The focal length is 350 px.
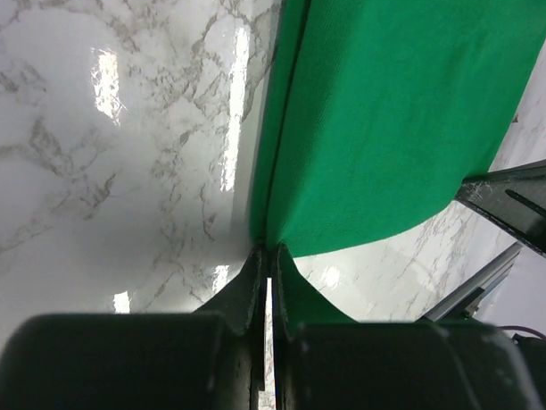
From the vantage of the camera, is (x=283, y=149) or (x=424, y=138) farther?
(x=424, y=138)

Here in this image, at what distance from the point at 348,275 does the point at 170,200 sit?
5.68 inches

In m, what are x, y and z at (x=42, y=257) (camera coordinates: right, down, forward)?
(-0.062, 0.014, 0.093)

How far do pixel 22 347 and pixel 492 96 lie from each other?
27.5 centimetres

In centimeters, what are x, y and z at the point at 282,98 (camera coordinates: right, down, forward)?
(0.3, -3.7, 12.3)

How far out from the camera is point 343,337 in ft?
0.11

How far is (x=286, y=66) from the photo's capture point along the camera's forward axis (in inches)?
4.62

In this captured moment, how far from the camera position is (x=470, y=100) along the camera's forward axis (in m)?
0.21

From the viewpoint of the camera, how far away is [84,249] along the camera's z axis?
3.93 inches

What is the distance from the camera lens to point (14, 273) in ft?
0.30

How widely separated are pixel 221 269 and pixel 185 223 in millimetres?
31

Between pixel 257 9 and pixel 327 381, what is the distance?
0.339ft

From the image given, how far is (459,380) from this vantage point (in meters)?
0.03

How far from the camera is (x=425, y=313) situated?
402mm

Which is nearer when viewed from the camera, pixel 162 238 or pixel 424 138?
pixel 162 238

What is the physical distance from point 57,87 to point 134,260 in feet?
0.18

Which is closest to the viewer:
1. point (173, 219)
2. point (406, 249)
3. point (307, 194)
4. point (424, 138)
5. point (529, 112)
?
point (173, 219)

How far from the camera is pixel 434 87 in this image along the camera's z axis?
180mm

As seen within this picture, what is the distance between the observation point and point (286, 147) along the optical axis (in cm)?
13.1

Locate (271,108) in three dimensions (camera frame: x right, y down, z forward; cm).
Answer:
(0.0, -3.3, 12.1)

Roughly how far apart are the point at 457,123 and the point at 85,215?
0.684 feet

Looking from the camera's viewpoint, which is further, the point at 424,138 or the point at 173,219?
the point at 424,138

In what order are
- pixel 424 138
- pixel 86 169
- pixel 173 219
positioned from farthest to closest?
pixel 424 138 > pixel 173 219 > pixel 86 169
